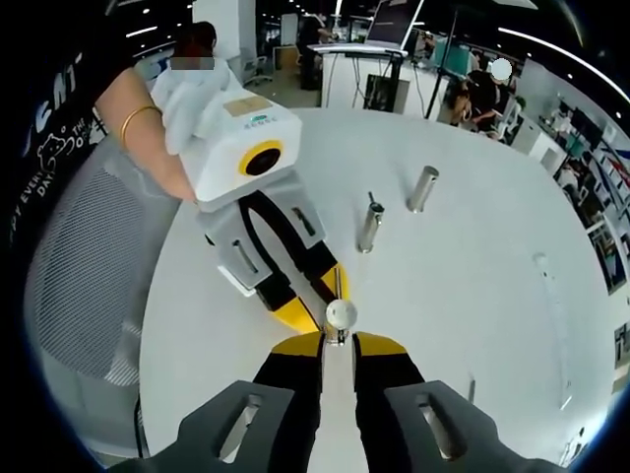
What's the range from the camera to the surface at (212, 360) (inches)?
Answer:
5.8
Is the surface at (225, 386) nearer the camera than the surface at (325, 136), or is it the reverse?
Answer:
surface at (225, 386)
How far away from the viewer does the surface at (233, 296) sit (inches)?
Answer:
7.3
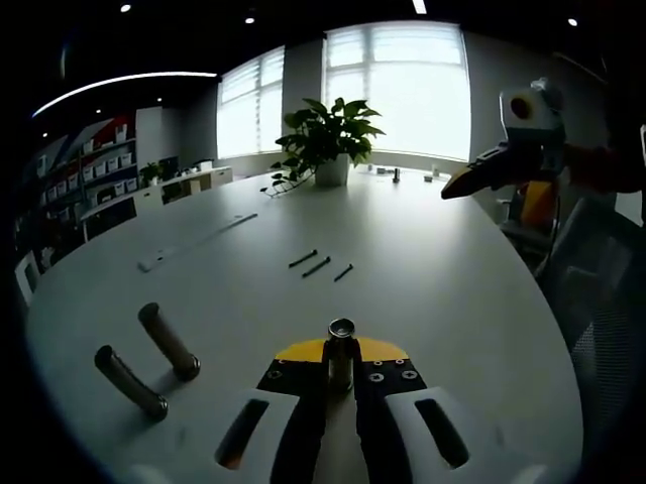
What's the range from the camera to the surface at (158, 244) (inches)?
Answer:
13.2
Is the surface at (451, 370) nearer the camera than the surface at (514, 242), or is it the reverse?
Answer:
surface at (451, 370)
How far away from the viewer does the surface at (273, 89) sit (inches)?
Answer:
99.7
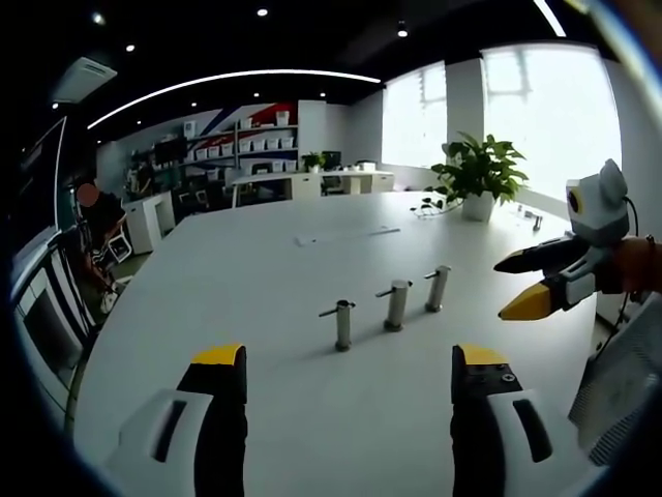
What's the range from the camera to the surface at (499, 296) (inches)?
Answer:
12.1
Is the surface at (476, 126) nearer the camera than the surface at (242, 278), or is it the reverse?
Answer:
surface at (242, 278)
How far away from the viewer does the surface at (323, 359) sit (inches)?
Answer:
8.6
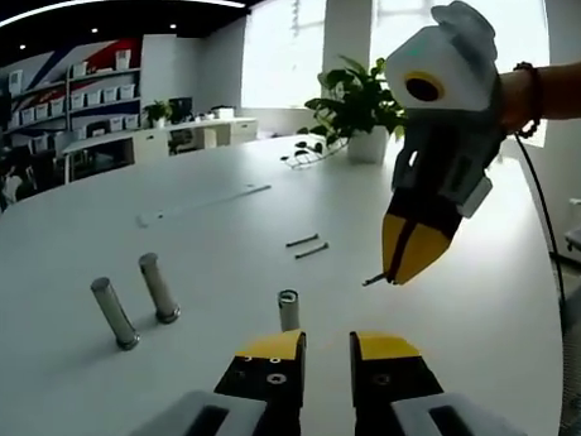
What's the range from the camera to the surface at (254, 292) (inches)?
Answer:
10.6
Is the surface at (408, 20) nearer the camera than the surface at (129, 205), or is it the reverse?
Answer:
surface at (129, 205)
How far away from the viewer does the surface at (206, 120) sit (inches)?
Answer:
133.1
